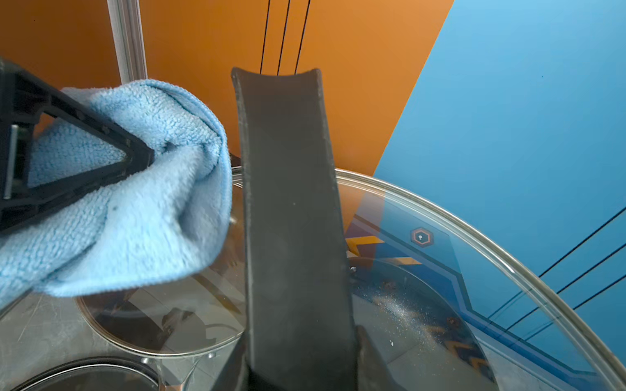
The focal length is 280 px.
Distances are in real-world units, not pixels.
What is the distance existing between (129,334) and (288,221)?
14.48 inches

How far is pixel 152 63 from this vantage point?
644 mm

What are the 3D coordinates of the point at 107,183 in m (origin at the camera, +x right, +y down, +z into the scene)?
(-0.114, -0.006, 0.149)

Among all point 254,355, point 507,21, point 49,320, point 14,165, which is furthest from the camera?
point 49,320

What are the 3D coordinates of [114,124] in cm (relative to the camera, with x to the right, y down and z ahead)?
(-10.7, -3.6, 14.4)

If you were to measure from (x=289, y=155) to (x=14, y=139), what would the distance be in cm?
11.2

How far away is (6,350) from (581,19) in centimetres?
80.8

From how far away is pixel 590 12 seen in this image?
0.316 meters

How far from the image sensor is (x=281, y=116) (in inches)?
3.67

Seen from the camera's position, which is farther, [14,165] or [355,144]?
[355,144]

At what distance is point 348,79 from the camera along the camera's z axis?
46.6cm

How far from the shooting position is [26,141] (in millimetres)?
110

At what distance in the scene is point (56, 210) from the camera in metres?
0.127

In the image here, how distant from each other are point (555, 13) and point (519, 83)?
0.251ft

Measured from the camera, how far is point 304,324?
0.259 ft

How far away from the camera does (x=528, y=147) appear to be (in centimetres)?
40.6

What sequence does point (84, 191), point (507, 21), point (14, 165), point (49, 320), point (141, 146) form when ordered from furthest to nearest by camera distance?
point (49, 320), point (507, 21), point (141, 146), point (84, 191), point (14, 165)

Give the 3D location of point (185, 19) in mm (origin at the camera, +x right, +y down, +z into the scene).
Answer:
(-261, -336, 544)

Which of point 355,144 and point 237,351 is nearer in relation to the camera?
point 237,351

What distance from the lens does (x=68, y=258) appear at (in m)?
0.127

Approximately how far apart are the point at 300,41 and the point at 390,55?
158 mm

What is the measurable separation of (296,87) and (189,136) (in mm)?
99
